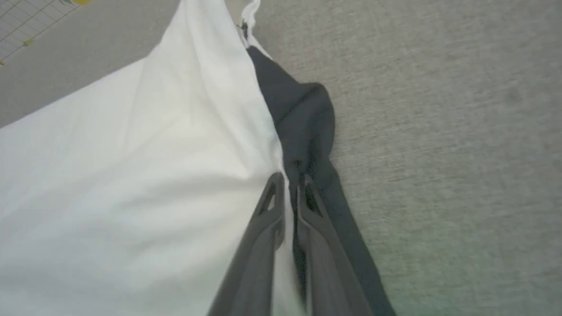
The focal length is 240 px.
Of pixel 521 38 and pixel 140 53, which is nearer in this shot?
pixel 521 38

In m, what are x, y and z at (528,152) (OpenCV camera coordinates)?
(0.091, -0.002, 0.084)

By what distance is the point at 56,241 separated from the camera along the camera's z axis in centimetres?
14.8

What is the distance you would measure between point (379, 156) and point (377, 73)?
40 millimetres

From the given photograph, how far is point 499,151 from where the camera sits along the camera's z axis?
0.289 ft

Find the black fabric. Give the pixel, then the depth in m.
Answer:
(305, 124), 0.109 m

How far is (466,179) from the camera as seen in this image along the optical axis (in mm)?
90

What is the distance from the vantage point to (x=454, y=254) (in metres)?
0.085

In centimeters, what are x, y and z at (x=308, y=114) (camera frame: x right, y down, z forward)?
(1.3, -2.0, 11.0)

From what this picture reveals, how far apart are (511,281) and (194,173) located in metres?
0.137

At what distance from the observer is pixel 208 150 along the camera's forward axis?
12.6cm

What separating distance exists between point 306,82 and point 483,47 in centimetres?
7.7

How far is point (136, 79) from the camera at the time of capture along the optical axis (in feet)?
0.551

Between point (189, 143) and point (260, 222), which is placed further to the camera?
point (189, 143)

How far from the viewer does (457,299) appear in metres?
0.082

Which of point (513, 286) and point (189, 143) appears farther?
point (189, 143)

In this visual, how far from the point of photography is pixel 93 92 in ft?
0.591
